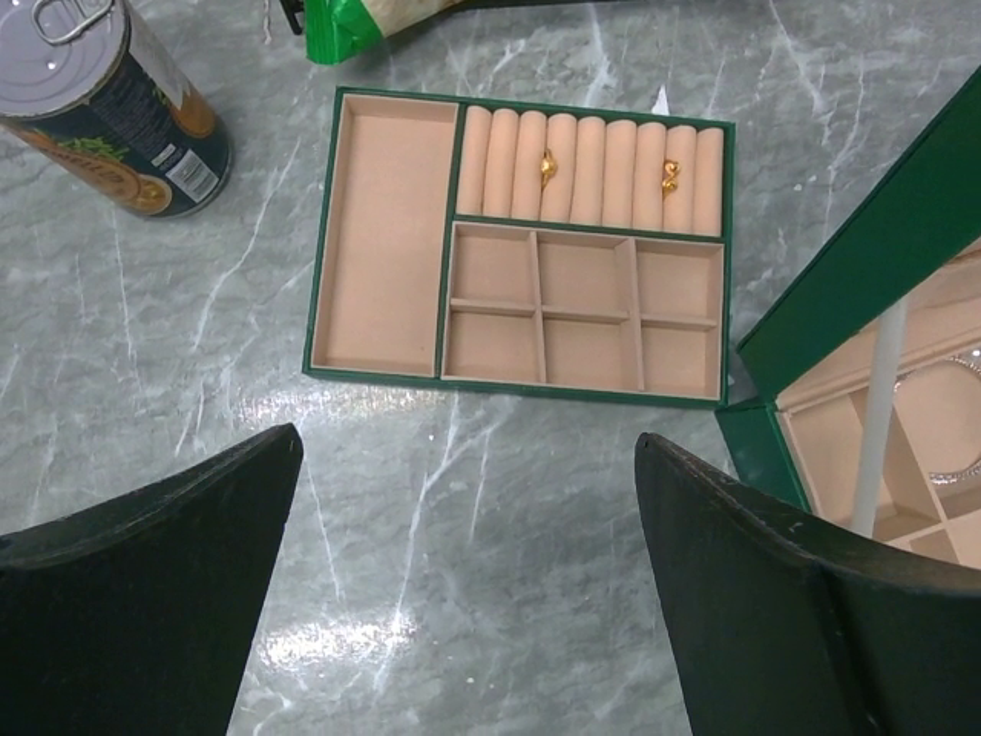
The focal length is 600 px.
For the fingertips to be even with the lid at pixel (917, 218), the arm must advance 52 mm.
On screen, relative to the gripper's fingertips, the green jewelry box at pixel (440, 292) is higher.
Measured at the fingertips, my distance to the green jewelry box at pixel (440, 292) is 177 mm.
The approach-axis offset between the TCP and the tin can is 144 mm.
